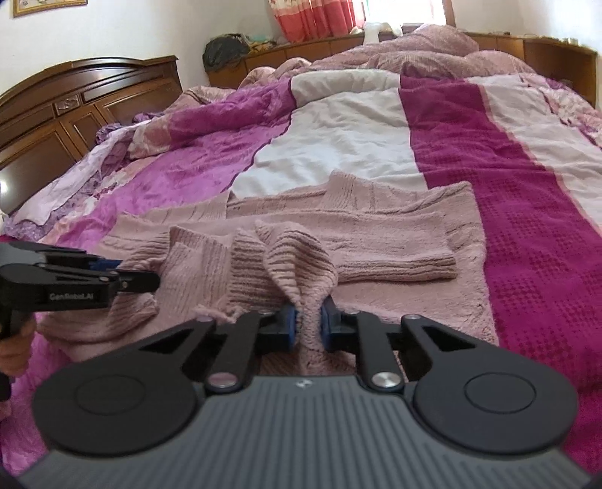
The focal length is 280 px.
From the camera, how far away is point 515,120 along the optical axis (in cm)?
39.7

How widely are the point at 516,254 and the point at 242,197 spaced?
0.341 meters

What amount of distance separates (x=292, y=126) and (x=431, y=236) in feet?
1.680

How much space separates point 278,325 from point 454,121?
1.716 ft

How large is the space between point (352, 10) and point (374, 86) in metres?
2.031

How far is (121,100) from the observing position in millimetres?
1274

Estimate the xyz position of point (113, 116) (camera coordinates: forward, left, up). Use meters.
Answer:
(1.204, 1.077, 0.642)

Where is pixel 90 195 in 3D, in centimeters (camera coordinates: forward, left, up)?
(67.1, 66.0, 10.9)

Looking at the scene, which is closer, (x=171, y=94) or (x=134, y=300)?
(x=134, y=300)

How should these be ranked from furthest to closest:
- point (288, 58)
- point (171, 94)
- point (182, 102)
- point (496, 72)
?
point (288, 58) > point (171, 94) > point (182, 102) > point (496, 72)

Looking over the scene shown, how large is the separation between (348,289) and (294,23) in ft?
8.817

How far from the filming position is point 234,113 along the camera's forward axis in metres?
0.689

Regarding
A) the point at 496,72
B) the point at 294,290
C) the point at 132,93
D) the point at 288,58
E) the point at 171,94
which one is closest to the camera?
the point at 294,290

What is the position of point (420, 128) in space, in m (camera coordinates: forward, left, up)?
(0.483, -0.222, 0.198)

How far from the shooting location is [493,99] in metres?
0.427

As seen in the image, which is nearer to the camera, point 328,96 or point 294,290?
point 294,290

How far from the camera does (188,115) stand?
2.345 ft

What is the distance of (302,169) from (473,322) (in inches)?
12.50

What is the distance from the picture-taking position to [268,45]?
7.096ft

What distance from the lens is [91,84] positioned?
1095 mm

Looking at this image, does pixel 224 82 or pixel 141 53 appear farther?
pixel 224 82

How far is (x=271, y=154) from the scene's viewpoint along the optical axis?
1.641 ft

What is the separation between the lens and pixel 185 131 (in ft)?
2.391
